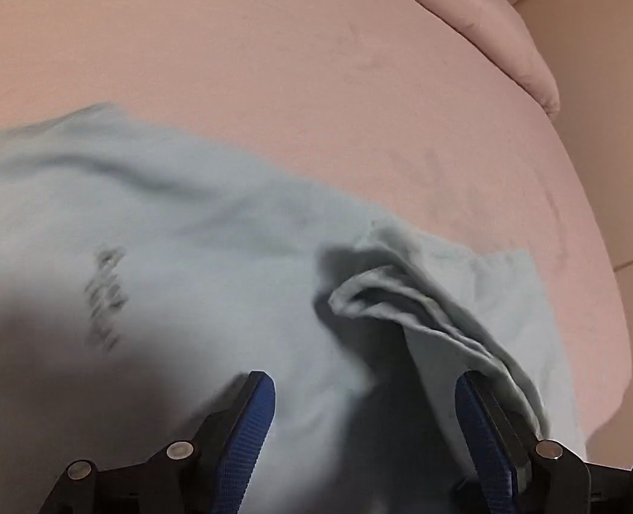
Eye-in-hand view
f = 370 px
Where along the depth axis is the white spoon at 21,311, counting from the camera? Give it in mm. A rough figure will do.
not in view
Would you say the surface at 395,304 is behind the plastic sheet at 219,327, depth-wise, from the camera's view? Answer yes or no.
not in view
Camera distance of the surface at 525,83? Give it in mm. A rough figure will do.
545 millimetres
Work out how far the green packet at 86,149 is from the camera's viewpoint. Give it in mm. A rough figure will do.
green packet not visible
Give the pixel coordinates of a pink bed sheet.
252,50
